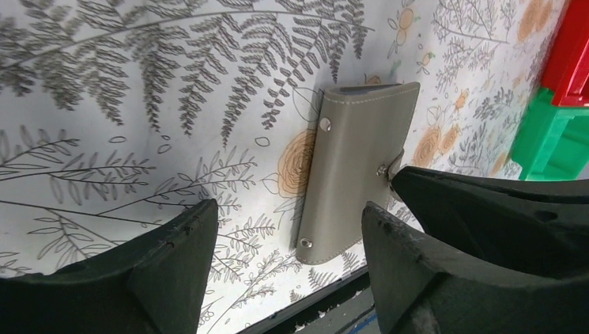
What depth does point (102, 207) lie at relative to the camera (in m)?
0.118

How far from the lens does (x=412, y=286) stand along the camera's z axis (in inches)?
3.40

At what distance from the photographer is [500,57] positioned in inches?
12.20

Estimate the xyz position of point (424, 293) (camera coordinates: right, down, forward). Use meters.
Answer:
(0.030, 0.029, 0.079)

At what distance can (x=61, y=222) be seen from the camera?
0.362ft

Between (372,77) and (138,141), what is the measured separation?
0.425 feet

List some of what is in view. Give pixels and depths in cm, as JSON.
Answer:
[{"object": "holder", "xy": [350, 172], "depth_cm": 18.6}]

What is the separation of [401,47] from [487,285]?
171mm

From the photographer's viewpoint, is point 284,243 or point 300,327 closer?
point 284,243

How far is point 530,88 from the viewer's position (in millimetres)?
424

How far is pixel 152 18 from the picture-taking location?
10.3 centimetres

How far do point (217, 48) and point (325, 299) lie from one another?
231mm

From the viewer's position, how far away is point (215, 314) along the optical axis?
7.36 inches

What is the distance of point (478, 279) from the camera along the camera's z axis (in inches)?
2.52

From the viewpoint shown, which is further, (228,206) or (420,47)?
(420,47)

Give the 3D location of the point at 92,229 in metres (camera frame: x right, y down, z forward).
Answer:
(-0.071, 0.022, 0.118)

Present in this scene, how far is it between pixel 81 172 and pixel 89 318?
0.216 feet

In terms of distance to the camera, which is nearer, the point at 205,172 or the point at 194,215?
the point at 194,215
